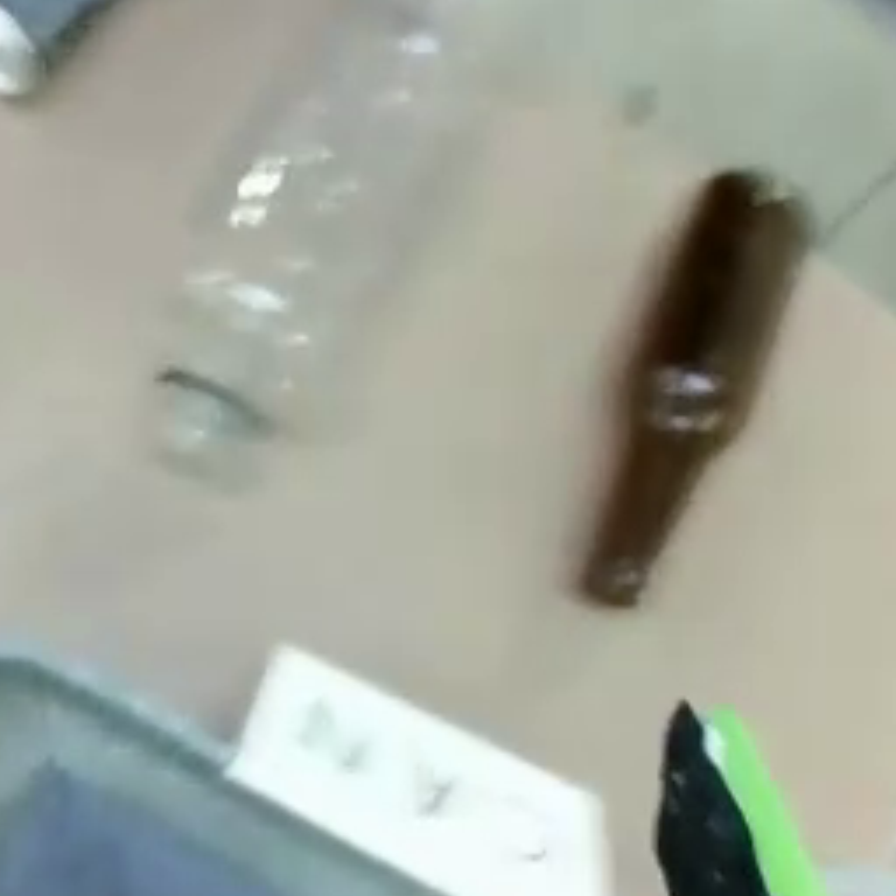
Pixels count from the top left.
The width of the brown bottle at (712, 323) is 49 mm.
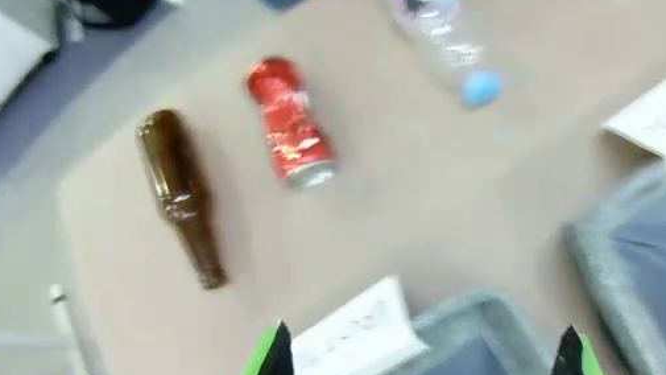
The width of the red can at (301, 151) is 44 mm.
